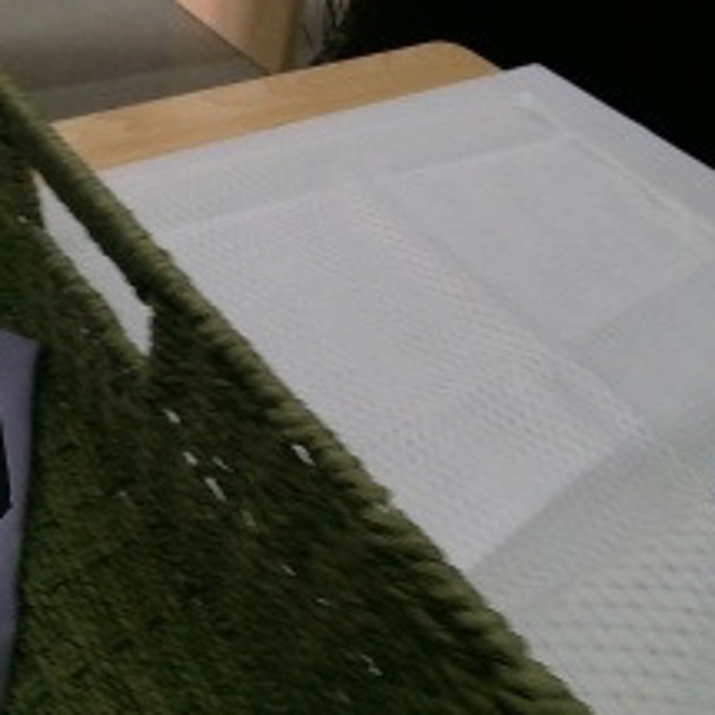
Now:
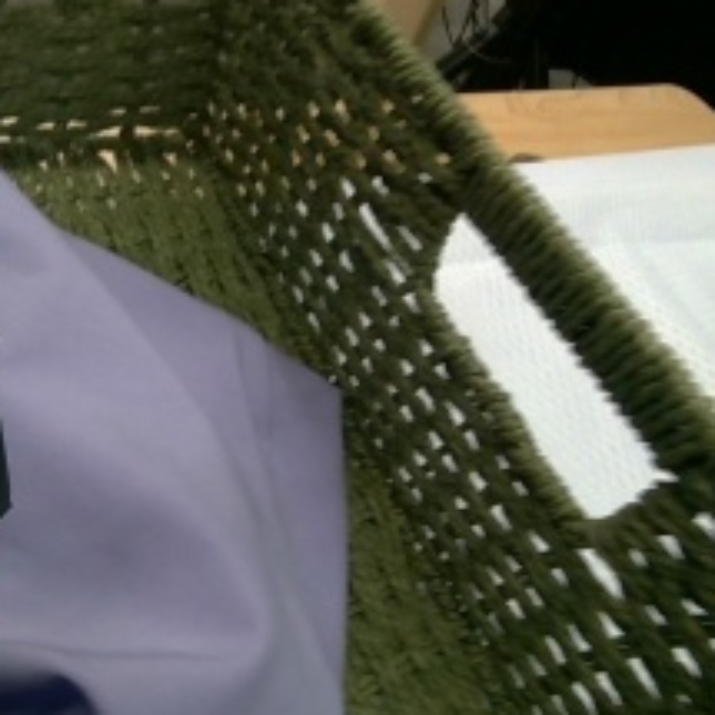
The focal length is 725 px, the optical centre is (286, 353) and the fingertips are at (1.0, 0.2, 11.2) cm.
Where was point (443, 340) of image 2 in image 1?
[49, 263]
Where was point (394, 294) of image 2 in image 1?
[25, 239]
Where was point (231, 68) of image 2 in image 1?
out of view
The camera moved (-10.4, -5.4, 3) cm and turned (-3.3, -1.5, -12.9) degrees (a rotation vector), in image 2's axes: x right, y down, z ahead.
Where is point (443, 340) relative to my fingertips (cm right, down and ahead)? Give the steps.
Same point in image 1: (49, 263)
Lens distortion: small
Corrected for the turn = (49, 263) rotated by (3.3, 1.5, 12.9) degrees = (98, 173)
Parallax in x = 98 - 443 = -345 px
Pixels from centre = 98 - 286 = -188 px
Depth = (focal length × move right - pixels from centre × move ahead) / parallax = (725 × (-10.4) - (-188) × 3) / (-345) = (-7540 - (-564)) / (-345) = -6976 / (-345) = 20.2 cm
Right of the camera = (x - centre x) × depth / focal length = (443 - 286) × 20.2 / 725 = 4.4 cm
Down from the camera = (y - centre y) × depth / focal length = (340 - 353) × 20.2 / 725 = -0.4 cm
Offset = (right, down, depth) - fingertips = (4.4, -0.4, 20.2) - (1.0, 0.2, 11.2) = (3.4, -0.6, 9.0) cm
Between the fingers? no
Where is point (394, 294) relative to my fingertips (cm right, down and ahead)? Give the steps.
Same point in image 1: (25, 239)
Lens distortion: small
Corrected for the turn = (25, 239) rotated by (3.3, 1.5, 12.9) degrees = (80, 143)
Parallax in x = 80 - 394 = -314 px
Pixels from centre = 80 - 286 = -206 px
Depth = (focal length × move right - pixels from centre × move ahead) / parallax = (725 × (-10.4) - (-206) × 3) / (-314) = (-7540 - (-618)) / (-314) = -6922 / (-314) = 22.0 cm
Right of the camera = (x - centre x) × depth / focal length = (394 - 286) × 22.0 / 725 = 3.3 cm
Down from the camera = (y - centre y) × depth / focal length = (294 - 353) × 22.0 / 725 = -1.8 cm
Offset = (right, down, depth) - fingertips = (3.3, -1.8, 22.0) - (1.0, 0.2, 11.2) = (2.3, -2.0, 10.8) cm
Between the fingers? no
